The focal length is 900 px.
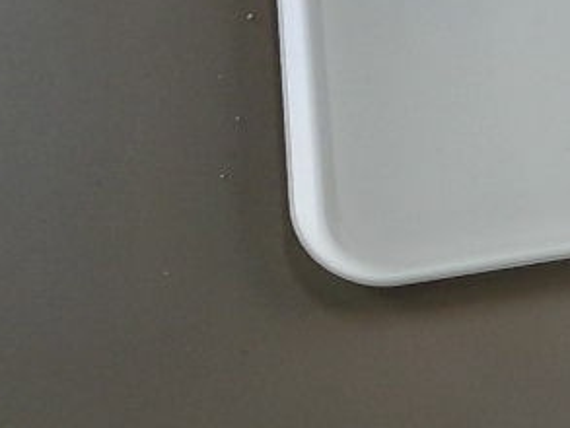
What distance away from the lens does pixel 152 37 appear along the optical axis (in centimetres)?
38.1

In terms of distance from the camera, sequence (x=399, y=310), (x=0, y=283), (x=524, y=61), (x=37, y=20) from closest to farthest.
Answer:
(x=399, y=310), (x=524, y=61), (x=0, y=283), (x=37, y=20)

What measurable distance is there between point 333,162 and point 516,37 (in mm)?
85

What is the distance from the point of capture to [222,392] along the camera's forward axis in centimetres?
31.6

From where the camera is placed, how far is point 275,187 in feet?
1.116

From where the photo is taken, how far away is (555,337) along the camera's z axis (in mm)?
292

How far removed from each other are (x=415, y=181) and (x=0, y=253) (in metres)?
0.161

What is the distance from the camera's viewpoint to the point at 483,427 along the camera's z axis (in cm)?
28.8

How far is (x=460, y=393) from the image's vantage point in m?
0.294

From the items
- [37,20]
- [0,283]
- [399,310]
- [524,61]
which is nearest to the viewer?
[399,310]

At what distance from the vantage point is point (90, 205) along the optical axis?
1.176ft

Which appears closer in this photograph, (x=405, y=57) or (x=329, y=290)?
(x=329, y=290)

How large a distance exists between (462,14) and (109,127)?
147 millimetres

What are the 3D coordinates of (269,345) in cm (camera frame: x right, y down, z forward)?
(-0.5, 4.6, 31.8)

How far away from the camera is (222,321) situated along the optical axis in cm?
32.6

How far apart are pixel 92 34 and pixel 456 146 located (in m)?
0.165

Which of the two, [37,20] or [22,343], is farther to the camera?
[37,20]

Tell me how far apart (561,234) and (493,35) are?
8.6 cm

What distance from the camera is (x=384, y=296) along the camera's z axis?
31.3cm

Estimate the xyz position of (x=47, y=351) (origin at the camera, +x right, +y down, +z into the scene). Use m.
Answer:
(-0.084, 0.049, 0.340)

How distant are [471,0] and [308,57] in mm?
68

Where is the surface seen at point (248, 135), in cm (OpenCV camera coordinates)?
(-1.4, -3.1, 35.2)

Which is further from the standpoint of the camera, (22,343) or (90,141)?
(90,141)
